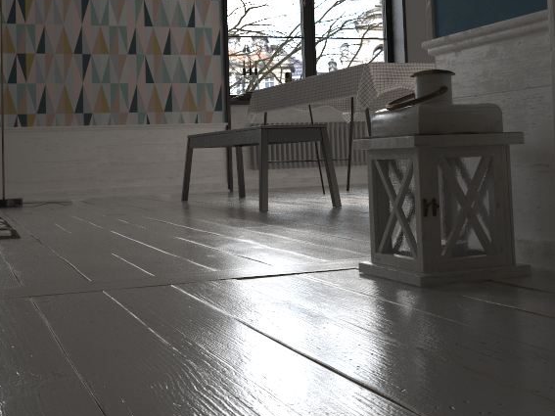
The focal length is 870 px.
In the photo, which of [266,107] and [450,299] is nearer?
[450,299]

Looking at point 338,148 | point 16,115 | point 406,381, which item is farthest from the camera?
point 338,148

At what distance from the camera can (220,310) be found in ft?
5.49

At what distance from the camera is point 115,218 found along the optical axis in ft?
14.6

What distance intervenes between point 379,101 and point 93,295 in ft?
15.1

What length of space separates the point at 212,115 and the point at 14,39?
1774mm

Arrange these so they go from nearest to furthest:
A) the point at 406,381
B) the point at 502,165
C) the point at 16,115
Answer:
the point at 406,381
the point at 502,165
the point at 16,115

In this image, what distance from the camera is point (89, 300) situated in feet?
6.06

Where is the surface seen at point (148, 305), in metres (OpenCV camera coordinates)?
(-0.26, 0.19, 1.76)

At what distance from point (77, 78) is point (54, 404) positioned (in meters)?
6.30

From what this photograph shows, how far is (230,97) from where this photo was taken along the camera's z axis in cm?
776

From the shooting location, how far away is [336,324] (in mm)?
1491

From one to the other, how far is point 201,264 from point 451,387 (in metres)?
1.39

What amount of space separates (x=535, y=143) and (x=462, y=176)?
210 mm

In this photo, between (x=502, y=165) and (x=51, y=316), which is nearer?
(x=51, y=316)

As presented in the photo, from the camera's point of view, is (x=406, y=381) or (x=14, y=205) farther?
(x=14, y=205)

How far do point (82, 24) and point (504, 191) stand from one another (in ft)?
18.8

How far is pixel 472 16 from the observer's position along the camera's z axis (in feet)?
7.27

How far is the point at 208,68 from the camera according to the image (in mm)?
7476

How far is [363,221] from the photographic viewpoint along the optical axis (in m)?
3.71

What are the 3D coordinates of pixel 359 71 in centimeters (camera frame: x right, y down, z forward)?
(46, -75, 477)

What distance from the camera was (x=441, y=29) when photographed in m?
2.36

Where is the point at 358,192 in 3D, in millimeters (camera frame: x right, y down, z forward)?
(605, -119, 6487)
